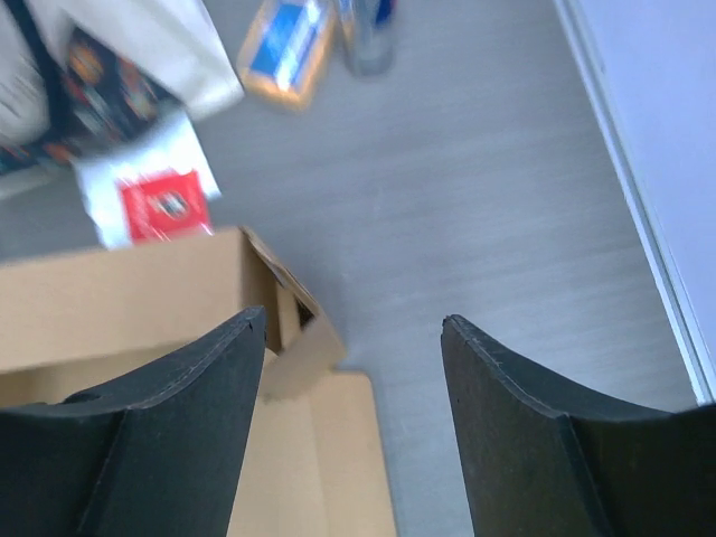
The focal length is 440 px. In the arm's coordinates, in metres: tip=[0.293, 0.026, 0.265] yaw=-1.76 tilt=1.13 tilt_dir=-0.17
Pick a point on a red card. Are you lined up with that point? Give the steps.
Red card: at (165, 204)
Going straight down, the gripper lands at: (371, 358)
Offset right in the image ≈ -0.200 m
Offset up in the image ≈ 0.147 m
Image right, in the arm's axes = (cos(yaw), sin(yaw)) = (cos(-1.76), sin(-1.76)) = (-0.188, -0.982)
Image up, in the arm's axes = (-sin(yaw), cos(yaw)) = (0.982, -0.188)
Move = offset right × image right + offset up × image up = -0.200 × (-0.188, -0.982) + 0.147 × (0.982, -0.188) = (0.182, 0.169) m
Goal = tip + move = (0.293, 0.026) + (0.182, 0.169) = (0.475, 0.195) m
Length of the move = √(0.182² + 0.169²) = 0.248 m
Lined up (within 0.02 m)? 0.248 ≥ 0.02, so no
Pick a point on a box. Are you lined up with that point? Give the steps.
Box: at (87, 316)
Going straight down, the gripper lands at: (371, 358)
Offset right in the image ≈ -0.143 m
Offset up in the image ≈ 0.012 m
Image right, in the arm's axes = (cos(yaw), sin(yaw)) = (cos(-1.76), sin(-1.76)) = (-0.188, -0.982)
Image up, in the arm's axes = (-sin(yaw), cos(yaw)) = (0.982, -0.188)
Move = offset right × image right + offset up × image up = -0.143 × (-0.188, -0.982) + 0.012 × (0.982, -0.188) = (0.039, 0.138) m
Goal = tip + move = (0.293, 0.026) + (0.039, 0.138) = (0.332, 0.164) m
Length of the move = √(0.039² + 0.138²) = 0.143 m
Lined up (within 0.02 m)? 0.143 ≥ 0.02, so no
